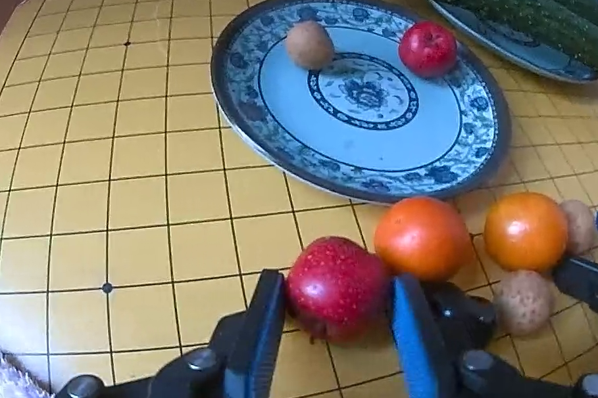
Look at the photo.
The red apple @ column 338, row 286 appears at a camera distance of 11 centimetres.
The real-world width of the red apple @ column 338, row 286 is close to 3 centimetres.
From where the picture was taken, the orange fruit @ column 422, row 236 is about 12 centimetres away.
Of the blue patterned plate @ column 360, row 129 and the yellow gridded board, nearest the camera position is the yellow gridded board.
